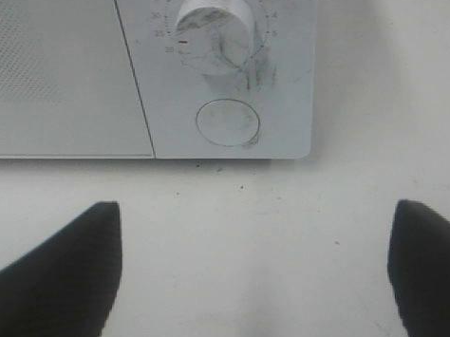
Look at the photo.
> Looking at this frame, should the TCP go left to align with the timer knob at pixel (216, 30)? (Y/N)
Y
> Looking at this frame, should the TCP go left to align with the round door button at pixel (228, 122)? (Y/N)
Y
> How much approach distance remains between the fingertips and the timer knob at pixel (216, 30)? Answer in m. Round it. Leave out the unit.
0.11
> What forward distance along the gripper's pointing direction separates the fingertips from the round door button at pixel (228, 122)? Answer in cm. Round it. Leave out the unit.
14
